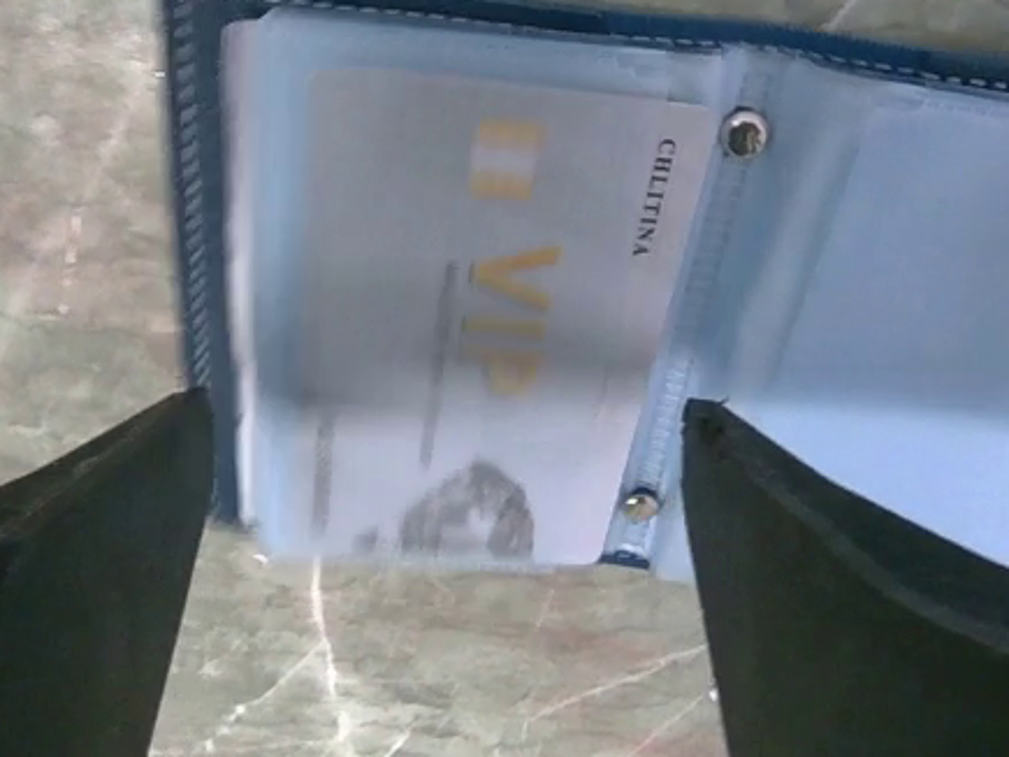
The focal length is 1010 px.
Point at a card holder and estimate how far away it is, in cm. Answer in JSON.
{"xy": [963, 251], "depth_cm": 14.2}
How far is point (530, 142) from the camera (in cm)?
13.7
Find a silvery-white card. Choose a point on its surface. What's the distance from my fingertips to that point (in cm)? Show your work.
Where the fingertips would meet: at (440, 414), depth ≈ 14.9 cm
Silvery-white card: at (492, 212), depth ≈ 14.3 cm
Forward = object depth − fingertip depth = 14.3 − 14.9 = -0.6 cm
Right of the fingertips ≈ 0.8 cm
Down from the fingertips ≈ -2.9 cm
Total distance = √(forward² + right² + down²) = √((-0.6)² + 0.8² + (-2.9)²) = 3.1 cm
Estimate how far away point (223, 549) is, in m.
0.197
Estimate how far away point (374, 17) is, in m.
0.133
